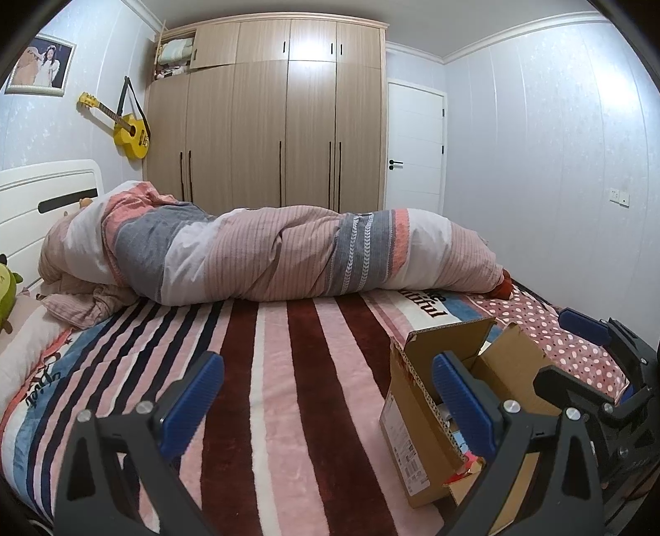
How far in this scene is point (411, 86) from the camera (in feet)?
7.508

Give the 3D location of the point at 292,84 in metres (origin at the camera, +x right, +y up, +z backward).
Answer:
(-0.307, 1.515, -1.684)

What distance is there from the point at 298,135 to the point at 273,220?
5.123 ft

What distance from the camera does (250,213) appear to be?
0.668 metres

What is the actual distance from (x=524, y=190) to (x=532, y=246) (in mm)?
480

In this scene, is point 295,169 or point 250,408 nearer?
point 250,408

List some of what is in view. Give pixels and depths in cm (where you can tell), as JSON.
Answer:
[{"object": "door", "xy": [415, 144], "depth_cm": 256.2}, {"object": "rolled striped duvet", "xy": [288, 256], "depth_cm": 61.8}, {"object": "yellow ukulele", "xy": [128, 129]}, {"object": "wardrobe", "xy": [280, 123], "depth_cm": 180.3}]

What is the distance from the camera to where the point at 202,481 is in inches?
8.19

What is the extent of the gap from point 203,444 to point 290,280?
17.33 inches

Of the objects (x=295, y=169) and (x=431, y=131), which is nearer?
(x=295, y=169)

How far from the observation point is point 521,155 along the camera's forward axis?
61.85 inches

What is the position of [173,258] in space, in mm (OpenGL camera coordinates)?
(-387, 27, -548)

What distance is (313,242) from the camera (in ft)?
2.053

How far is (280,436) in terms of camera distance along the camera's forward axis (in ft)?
0.983

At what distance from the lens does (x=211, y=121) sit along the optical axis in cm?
167.6

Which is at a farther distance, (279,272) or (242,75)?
(242,75)

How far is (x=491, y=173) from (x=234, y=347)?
256.5 centimetres

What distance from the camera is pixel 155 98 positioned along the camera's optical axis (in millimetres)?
1451
